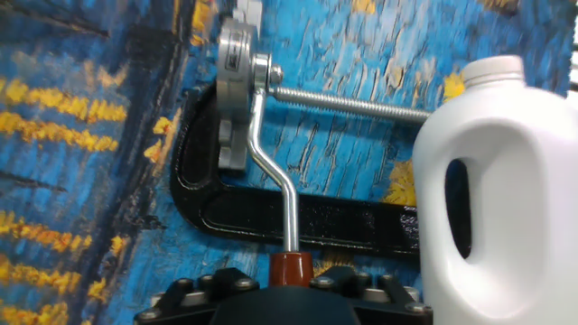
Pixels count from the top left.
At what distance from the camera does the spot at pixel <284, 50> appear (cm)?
43.1 centimeters
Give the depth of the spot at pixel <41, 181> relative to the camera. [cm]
41.6 centimeters
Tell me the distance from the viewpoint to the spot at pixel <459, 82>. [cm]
41.7 centimeters
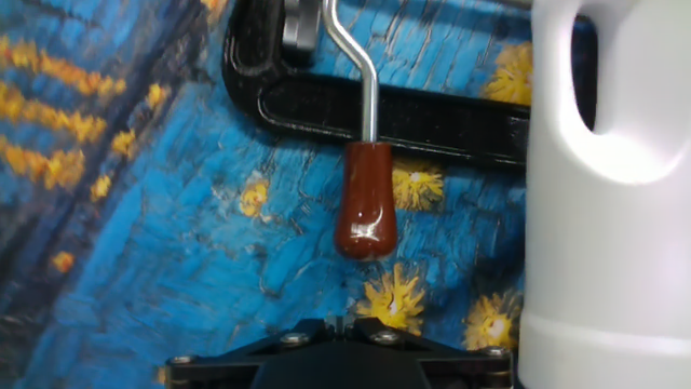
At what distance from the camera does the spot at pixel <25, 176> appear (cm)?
33.2 centimeters
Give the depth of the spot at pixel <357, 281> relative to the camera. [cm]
33.2 centimeters
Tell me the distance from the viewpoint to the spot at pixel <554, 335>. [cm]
26.2 centimeters
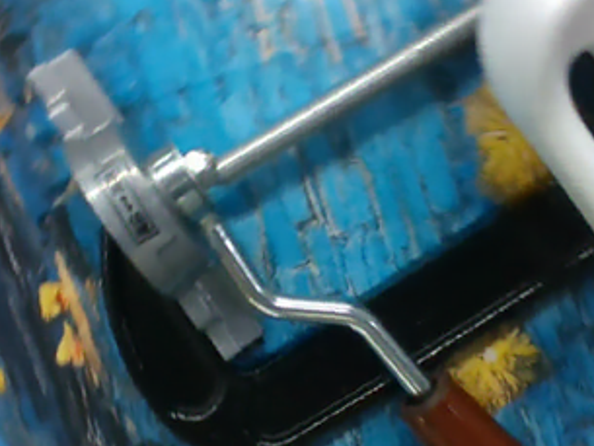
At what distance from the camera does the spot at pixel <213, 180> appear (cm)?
35.9 centimeters
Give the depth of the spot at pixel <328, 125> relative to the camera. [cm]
40.9 centimeters
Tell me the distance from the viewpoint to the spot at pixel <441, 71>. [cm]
41.1 centimeters
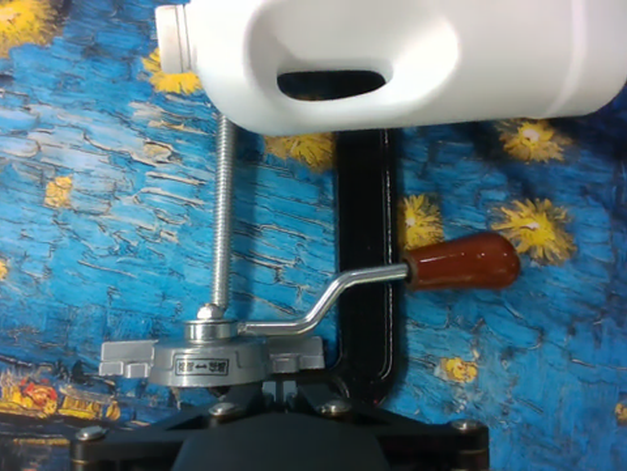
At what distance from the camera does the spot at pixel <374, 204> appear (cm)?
43.8 centimeters
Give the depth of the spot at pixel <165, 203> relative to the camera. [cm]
43.5 centimeters
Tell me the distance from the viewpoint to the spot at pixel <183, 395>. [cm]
42.2 centimeters
